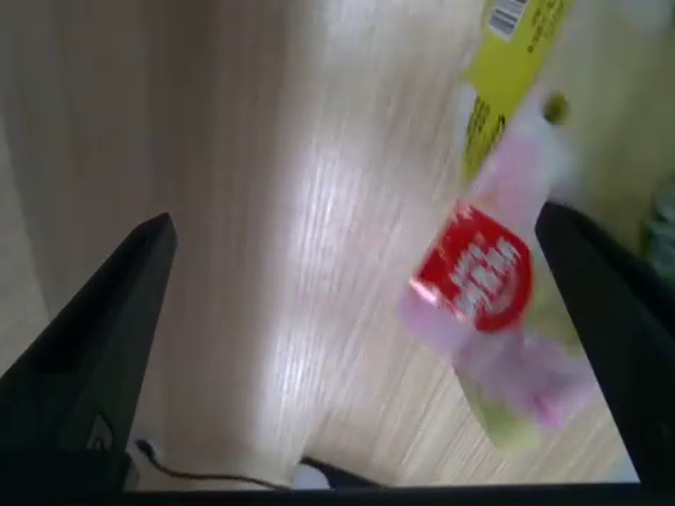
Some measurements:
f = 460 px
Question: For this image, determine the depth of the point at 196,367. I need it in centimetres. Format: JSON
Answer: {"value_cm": 40.3}

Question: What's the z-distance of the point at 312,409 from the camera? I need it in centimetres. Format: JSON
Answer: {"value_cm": 39.1}

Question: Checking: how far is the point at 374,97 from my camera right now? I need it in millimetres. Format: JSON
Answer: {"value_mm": 251}

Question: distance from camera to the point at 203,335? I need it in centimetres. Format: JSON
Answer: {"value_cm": 38.0}

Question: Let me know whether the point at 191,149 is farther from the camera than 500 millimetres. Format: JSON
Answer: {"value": false}

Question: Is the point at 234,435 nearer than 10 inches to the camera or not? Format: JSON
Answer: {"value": false}

